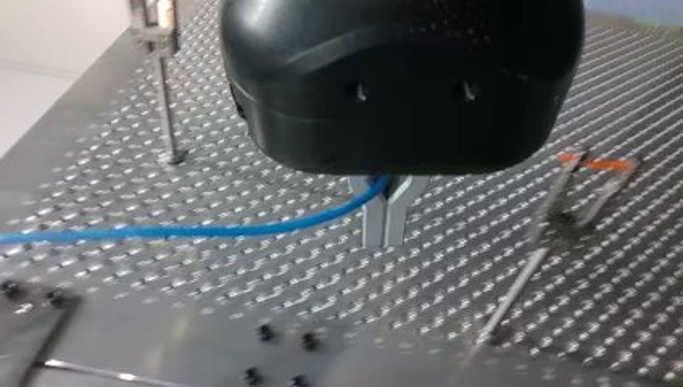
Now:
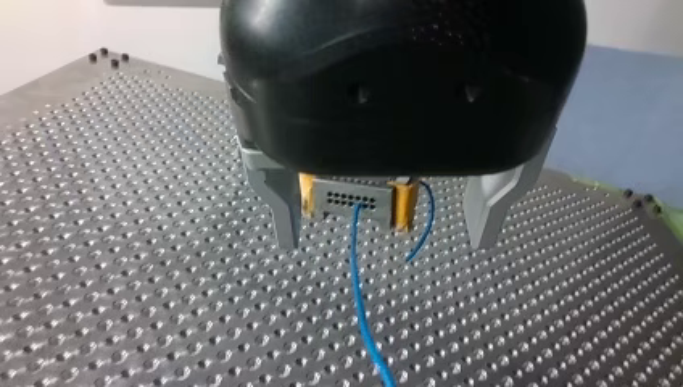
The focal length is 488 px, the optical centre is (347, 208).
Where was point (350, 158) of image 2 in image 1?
on the gripper
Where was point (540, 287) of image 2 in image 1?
[609, 106]
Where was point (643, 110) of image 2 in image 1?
out of view
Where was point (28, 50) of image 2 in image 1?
out of view
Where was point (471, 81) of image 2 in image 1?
on the gripper
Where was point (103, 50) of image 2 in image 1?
out of view
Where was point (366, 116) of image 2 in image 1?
on the gripper
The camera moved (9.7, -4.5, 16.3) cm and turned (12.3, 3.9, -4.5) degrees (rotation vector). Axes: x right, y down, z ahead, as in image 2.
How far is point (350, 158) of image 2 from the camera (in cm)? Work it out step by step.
Match in image 1: it moves with the camera, so can't triangulate
Depth by eye ≈ 8.8 cm
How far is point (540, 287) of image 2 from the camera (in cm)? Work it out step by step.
Match in image 1: (609, 106)
Lens distortion: small
Corrected for the turn = (609, 106) rotated by (-12.3, -3.9, 4.5) degrees = (566, 232)
Shift in y = 232 - 287 = -55 px
Pixels from centre = 232 - 208 = 24 px
Depth = (focal length × move down - pixels from centre × move ahead) / shift = (488 × (-4.5) - 24 × 16.3) / (-55) = (-2196 - 391.2) / (-55) = -2587.2 / (-55) = 47.0 cm
